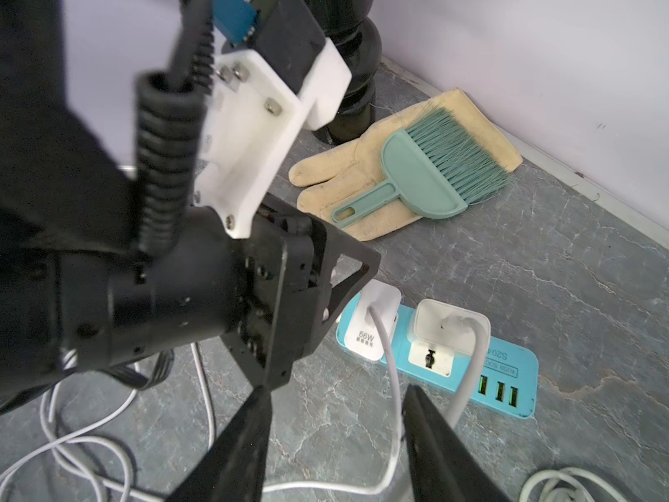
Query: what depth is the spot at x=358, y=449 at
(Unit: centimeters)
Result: 23.6 cm
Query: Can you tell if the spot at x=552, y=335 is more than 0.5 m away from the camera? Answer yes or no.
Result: no
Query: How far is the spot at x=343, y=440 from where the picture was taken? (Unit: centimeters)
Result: 23.9 cm
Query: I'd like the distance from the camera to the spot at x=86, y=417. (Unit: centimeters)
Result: 27.2 cm
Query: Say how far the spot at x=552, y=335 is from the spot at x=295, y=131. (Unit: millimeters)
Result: 274 mm
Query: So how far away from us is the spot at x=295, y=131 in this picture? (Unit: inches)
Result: 4.3 in
